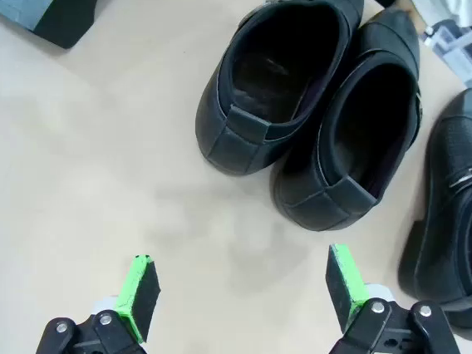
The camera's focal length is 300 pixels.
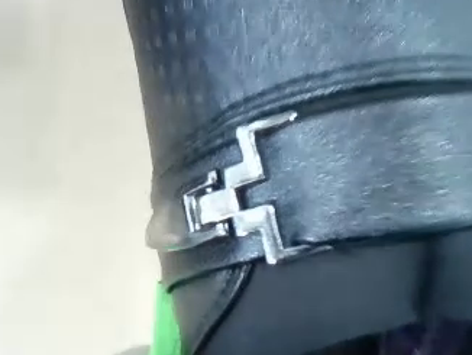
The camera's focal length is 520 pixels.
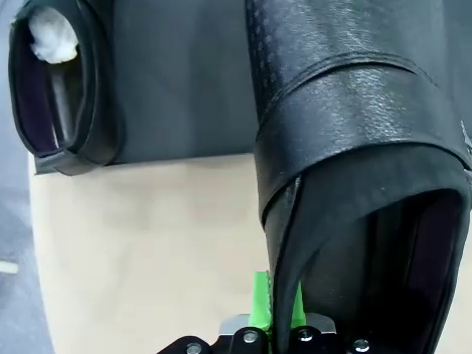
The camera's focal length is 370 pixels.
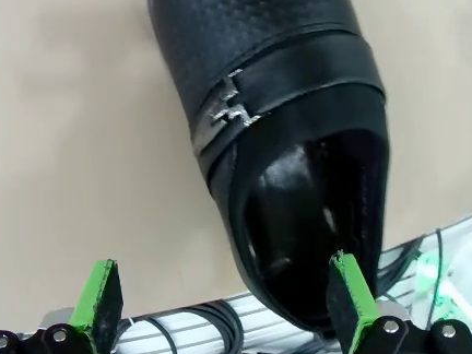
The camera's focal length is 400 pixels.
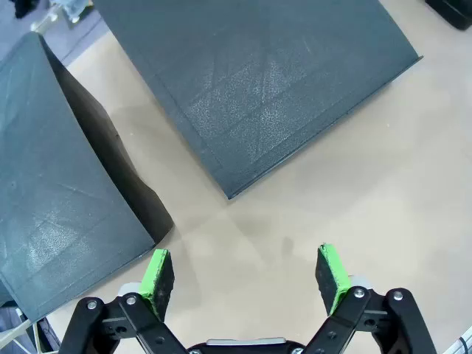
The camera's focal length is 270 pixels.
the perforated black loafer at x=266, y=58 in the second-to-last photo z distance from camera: 5.6 inches
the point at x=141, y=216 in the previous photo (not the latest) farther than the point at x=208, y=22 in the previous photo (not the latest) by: 3.1 inches
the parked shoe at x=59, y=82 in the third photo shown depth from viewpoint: 10.6 inches
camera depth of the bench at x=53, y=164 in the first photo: 9.1 inches
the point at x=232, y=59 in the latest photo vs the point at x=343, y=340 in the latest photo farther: the point at x=232, y=59 in the latest photo
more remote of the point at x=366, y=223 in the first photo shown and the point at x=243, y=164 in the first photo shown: the point at x=366, y=223 in the first photo shown
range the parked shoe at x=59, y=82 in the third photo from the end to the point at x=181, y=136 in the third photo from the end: 4.6 inches
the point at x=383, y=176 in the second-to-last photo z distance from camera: 6.3 inches
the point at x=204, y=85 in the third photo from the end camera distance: 11.9 inches
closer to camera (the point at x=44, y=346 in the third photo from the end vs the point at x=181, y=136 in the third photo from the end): the point at x=181, y=136 in the third photo from the end
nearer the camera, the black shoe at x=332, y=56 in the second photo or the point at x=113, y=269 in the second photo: the black shoe at x=332, y=56 in the second photo
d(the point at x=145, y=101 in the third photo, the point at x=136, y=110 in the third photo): 0.4 inches
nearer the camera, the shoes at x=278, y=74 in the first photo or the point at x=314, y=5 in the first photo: the point at x=314, y=5 in the first photo
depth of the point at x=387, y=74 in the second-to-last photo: 9.3 inches
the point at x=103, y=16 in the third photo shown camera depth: 9.3 inches
